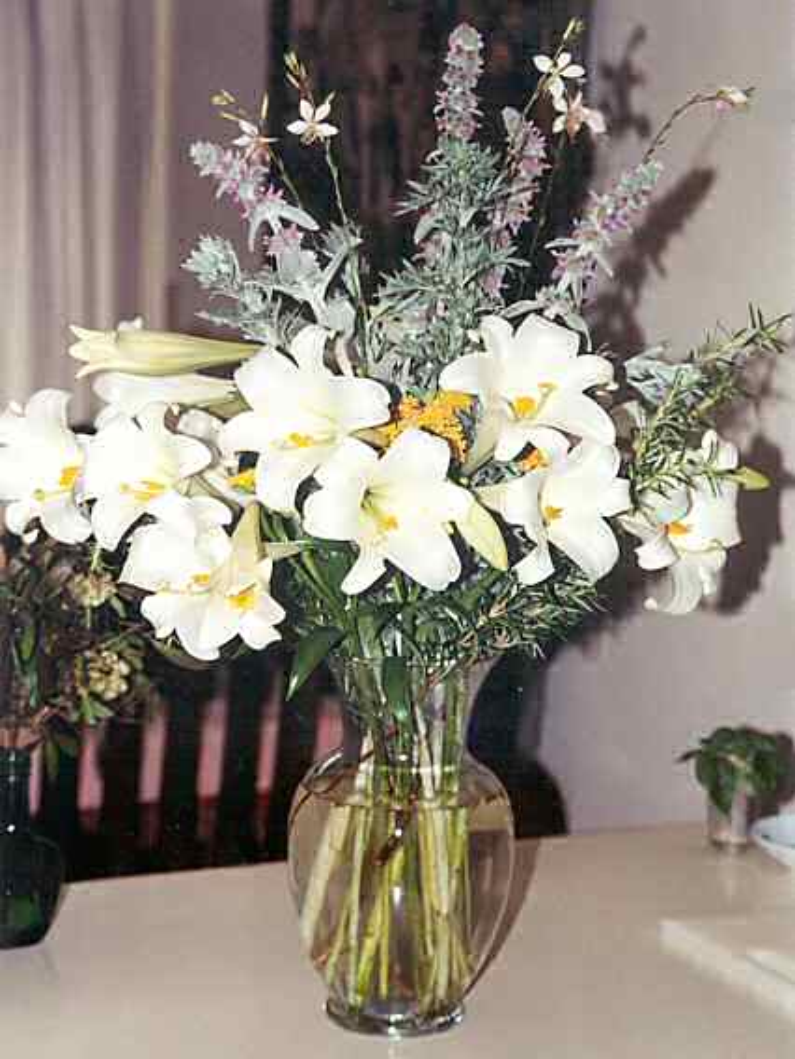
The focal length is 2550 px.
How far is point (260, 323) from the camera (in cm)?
194.7
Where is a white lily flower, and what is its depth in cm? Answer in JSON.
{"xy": [299, 414], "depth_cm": 184.0}
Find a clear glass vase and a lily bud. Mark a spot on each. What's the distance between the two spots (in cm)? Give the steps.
Clear glass vase: at (402, 852), depth ~ 199.0 cm
Lily bud: at (153, 351), depth ~ 190.5 cm
Offset across the image ~ 42.8 cm
Depth offset = 199.0 - 190.5 = 8.5 cm
Total distance = sqrt(offset across the image**2 + depth offset**2) = sqrt(42.8**2 + 8.5**2) = 43.6 cm
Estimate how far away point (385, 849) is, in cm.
199.1
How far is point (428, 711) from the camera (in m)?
1.991
